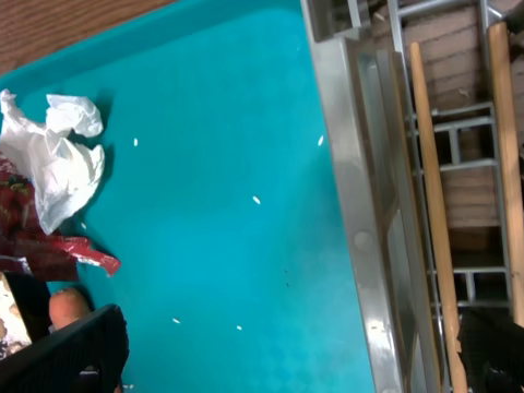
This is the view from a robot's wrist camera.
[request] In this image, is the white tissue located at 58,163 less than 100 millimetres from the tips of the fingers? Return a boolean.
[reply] false
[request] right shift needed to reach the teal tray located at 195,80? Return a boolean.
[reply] false
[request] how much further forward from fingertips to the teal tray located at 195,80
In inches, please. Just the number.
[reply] 6.1
